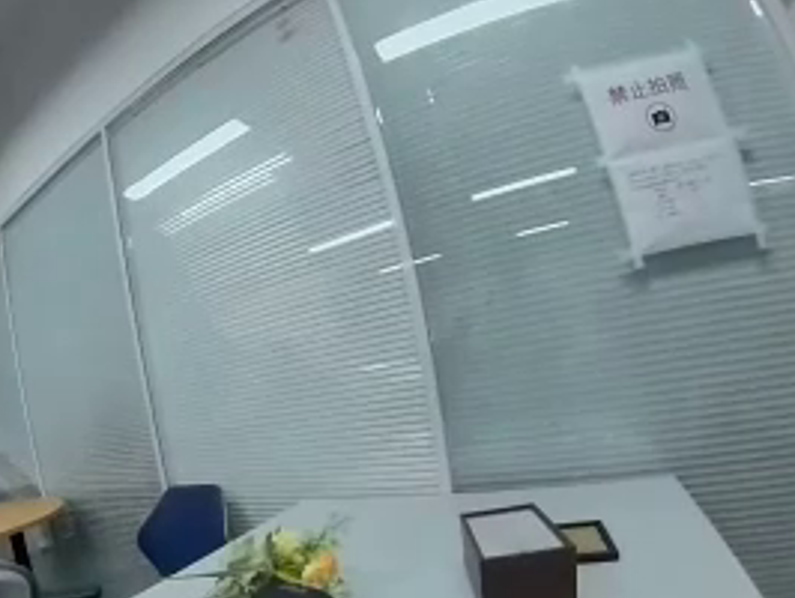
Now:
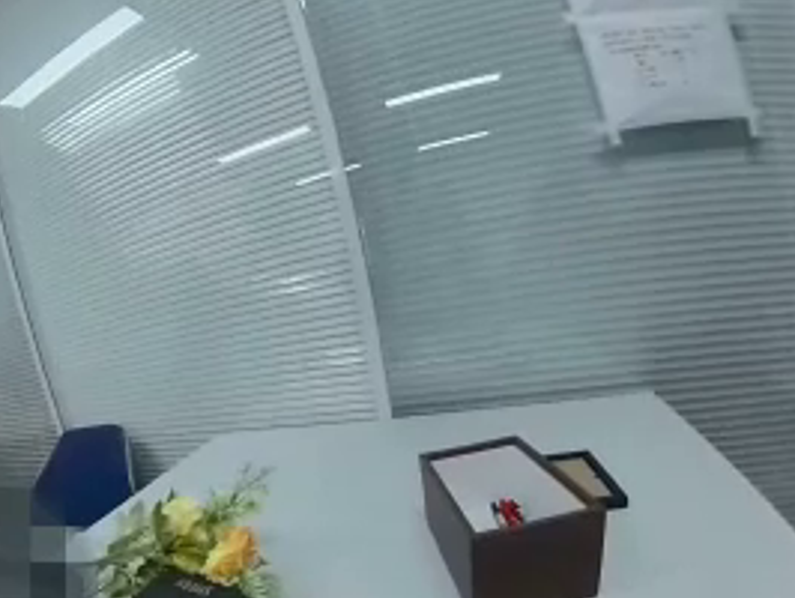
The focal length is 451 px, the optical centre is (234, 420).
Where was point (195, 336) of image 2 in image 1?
[290, 413]
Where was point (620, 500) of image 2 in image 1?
[613, 555]
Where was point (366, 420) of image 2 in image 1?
[430, 493]
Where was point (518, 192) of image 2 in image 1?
[558, 304]
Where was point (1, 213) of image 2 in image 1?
[129, 297]
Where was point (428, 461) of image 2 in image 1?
[466, 519]
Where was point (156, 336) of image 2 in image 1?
[257, 411]
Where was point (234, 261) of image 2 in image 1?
[326, 354]
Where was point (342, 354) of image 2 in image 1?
[411, 431]
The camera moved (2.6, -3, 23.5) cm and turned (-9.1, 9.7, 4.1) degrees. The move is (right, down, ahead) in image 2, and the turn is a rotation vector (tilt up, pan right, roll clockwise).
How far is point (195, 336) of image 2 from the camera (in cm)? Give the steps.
In image 1: (290, 413)
Lens distortion: small
Without the rotation = (290, 413) rotated by (9.1, -9.7, -4.1) degrees = (210, 339)
Disparity in x = 210 − 195 = 15 px
Pixels from centre = 210 − 234 = -24 px
Depth = (focal length × move right − pixels from centre × move ahead) / disparity = (451 × 2.6 − (-24) × 23.5) / 15 = (1172.6 − (-564)) / 15 = 1736.6 / 15 = 115.8 cm
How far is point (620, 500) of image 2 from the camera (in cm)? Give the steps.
In image 1: (613, 555)
Lens distortion: too large to triangulate
Depth by eye ≈ 44.0 cm
